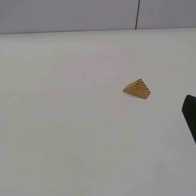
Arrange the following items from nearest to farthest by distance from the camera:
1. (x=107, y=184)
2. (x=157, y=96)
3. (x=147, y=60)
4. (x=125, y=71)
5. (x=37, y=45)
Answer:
1. (x=107, y=184)
2. (x=157, y=96)
3. (x=125, y=71)
4. (x=147, y=60)
5. (x=37, y=45)

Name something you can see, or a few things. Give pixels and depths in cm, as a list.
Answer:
- triangular block (137, 88): 48.8 cm

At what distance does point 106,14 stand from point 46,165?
49.0 cm

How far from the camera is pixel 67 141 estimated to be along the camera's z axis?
386 mm

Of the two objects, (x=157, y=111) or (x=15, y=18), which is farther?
(x=15, y=18)

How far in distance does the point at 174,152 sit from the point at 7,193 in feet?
0.795

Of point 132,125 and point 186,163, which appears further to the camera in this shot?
point 132,125

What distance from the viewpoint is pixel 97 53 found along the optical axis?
0.619 metres

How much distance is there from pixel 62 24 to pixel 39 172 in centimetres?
48.6

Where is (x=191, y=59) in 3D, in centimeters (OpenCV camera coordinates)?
(21.1, -8.6, 60.3)

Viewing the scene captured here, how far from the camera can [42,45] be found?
0.656 m

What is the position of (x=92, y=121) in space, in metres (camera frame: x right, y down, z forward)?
(-0.011, 0.041, 0.423)

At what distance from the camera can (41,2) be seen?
670 mm

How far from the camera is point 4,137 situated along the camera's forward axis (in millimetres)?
388

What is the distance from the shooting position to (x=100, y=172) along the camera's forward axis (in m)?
0.341

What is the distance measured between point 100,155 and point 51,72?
252 mm

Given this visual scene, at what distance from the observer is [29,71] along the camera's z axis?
1.806ft

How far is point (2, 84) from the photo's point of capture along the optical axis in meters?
0.506
